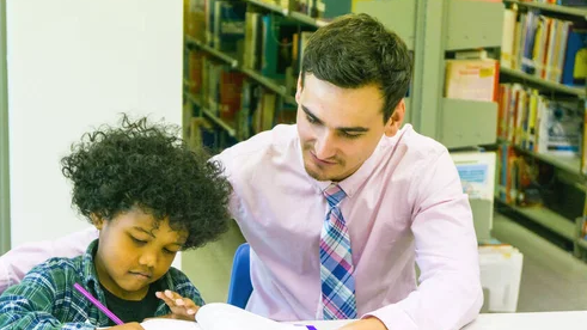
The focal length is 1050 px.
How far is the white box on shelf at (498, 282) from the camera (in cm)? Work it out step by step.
Edge pixels: (500, 244), (500, 312)
Actual size ≈ 24.5 cm
Size in the image = 312 - 244 = 68 px
Depth = focal length * actual size / size in the image = 1050 * 24.5 / 68 = 378.3 cm
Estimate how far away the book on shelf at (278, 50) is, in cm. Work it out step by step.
Edge pixels: (279, 17), (277, 79)
Actual size ≈ 26.4 cm
Size in the image = sqrt((279 - 277)^2 + (79 - 17)^2) = 62 px
Depth = focal length * actual size / size in the image = 1050 * 26.4 / 62 = 447.1 cm
